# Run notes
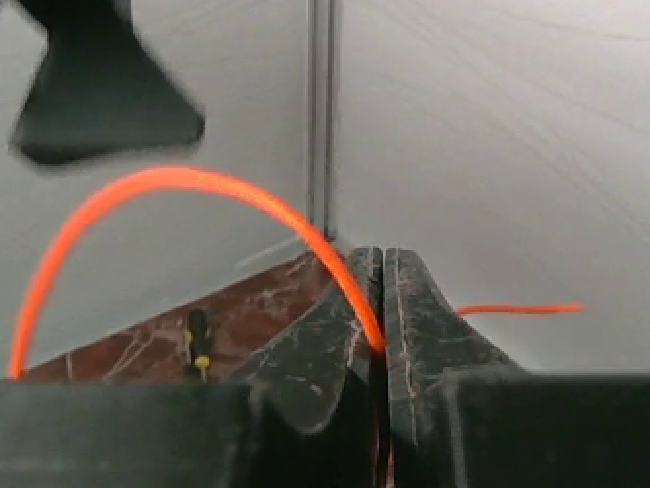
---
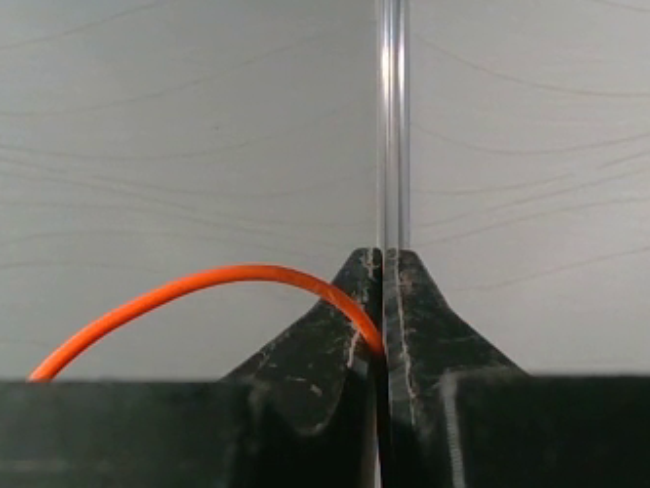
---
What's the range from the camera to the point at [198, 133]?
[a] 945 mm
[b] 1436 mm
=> a
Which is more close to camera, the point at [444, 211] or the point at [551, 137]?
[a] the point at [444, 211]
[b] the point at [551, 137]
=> b
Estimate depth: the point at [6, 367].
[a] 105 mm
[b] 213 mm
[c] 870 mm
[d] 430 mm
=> c
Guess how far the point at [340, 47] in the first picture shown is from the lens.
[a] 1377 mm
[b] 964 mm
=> b
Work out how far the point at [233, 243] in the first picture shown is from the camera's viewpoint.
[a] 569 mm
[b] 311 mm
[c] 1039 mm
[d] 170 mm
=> c
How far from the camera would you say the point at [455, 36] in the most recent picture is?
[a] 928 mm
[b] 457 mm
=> a
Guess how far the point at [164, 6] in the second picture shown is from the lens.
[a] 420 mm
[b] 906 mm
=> b
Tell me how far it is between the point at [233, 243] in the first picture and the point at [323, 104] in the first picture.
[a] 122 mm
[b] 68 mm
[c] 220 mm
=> c
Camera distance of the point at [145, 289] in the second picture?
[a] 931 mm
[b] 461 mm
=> a
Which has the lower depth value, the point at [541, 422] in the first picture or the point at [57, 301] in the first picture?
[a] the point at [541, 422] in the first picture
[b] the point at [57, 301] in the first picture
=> a
